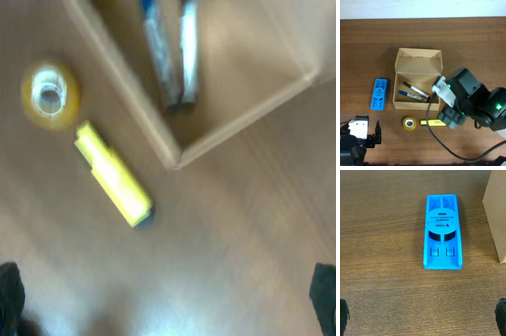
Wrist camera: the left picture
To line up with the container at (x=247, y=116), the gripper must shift right.
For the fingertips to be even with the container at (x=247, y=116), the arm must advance 262mm.
